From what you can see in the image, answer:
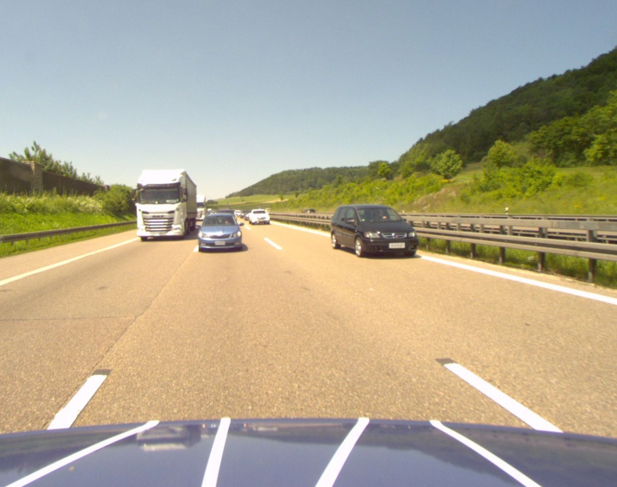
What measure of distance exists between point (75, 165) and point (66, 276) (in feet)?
151

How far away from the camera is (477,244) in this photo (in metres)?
12.6

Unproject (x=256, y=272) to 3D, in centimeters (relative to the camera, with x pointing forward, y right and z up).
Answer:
(1076, -147, -76)

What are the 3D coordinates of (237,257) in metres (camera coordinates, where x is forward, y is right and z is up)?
(14.13, -2.61, -0.47)

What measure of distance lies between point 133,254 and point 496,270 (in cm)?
1207

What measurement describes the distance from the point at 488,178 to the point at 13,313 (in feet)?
197

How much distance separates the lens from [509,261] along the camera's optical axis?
12.3m

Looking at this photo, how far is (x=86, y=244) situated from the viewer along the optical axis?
65.8 feet

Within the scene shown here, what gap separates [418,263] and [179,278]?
6777 millimetres

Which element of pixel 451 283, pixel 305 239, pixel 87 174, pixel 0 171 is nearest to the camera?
pixel 451 283

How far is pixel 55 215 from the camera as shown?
2819 centimetres

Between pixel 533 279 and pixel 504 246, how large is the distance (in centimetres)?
158

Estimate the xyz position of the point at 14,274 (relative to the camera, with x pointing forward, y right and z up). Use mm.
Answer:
(10222, -8351, -927)

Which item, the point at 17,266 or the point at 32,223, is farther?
the point at 32,223

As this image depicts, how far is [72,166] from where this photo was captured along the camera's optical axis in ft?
157

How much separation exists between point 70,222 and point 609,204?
4194 centimetres

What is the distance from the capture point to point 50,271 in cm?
1071

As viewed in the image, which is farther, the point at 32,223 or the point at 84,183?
the point at 84,183

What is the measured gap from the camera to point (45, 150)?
3645 centimetres

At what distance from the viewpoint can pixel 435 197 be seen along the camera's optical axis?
6896 centimetres

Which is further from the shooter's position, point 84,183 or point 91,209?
point 84,183

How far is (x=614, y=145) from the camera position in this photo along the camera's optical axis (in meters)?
65.7

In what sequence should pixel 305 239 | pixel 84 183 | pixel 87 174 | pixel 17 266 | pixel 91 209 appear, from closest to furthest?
pixel 17 266 < pixel 305 239 < pixel 91 209 < pixel 84 183 < pixel 87 174
